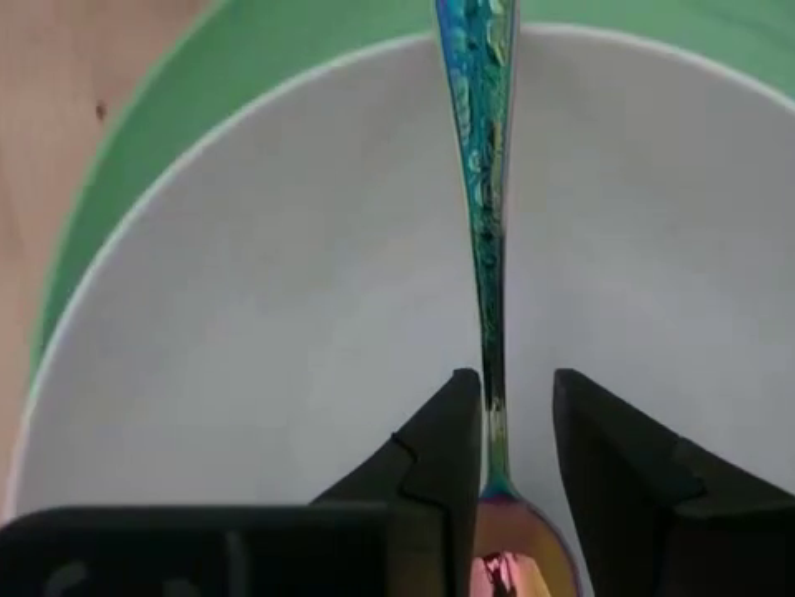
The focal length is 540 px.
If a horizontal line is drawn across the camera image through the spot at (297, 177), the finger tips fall below it.
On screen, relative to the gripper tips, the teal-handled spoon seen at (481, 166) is higher.
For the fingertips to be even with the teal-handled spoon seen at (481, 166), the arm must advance 1.1 centimetres.
